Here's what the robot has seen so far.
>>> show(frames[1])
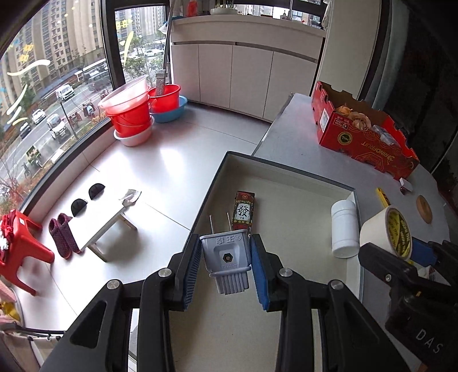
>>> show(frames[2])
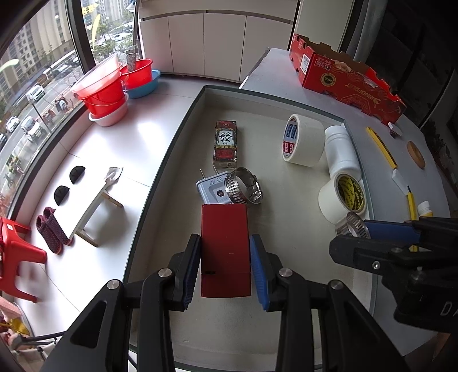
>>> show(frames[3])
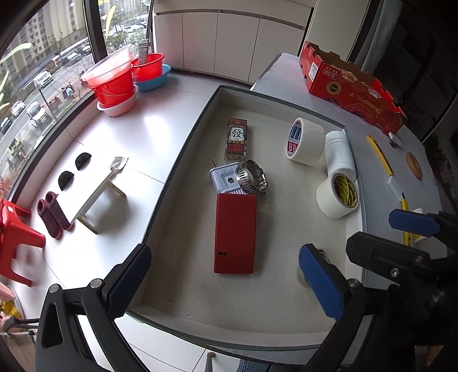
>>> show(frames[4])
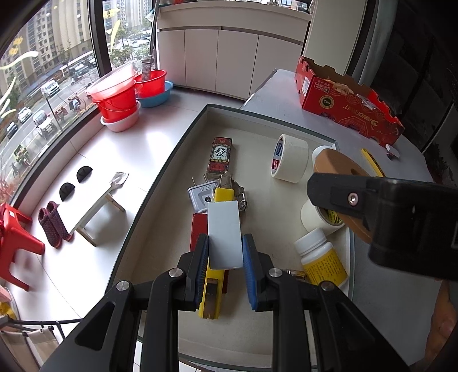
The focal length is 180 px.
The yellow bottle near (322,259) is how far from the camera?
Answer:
Approximately 12.8 centimetres
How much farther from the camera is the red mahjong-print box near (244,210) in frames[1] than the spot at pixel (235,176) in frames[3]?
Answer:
4.5 centimetres
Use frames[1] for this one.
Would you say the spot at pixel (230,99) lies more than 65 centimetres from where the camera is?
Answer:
Yes
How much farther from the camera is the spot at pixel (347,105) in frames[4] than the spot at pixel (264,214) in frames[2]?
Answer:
12.3 centimetres
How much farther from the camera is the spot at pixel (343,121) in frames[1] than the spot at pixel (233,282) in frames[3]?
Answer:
12.2 centimetres
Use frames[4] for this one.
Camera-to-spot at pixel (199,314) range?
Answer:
Approximately 11.7 centimetres
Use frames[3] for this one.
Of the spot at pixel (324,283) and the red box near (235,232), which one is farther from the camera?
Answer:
The red box near (235,232)
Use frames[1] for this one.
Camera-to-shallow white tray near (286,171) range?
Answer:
Approximately 23.6 centimetres
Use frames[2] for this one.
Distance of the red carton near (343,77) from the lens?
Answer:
Approximately 23.4 centimetres
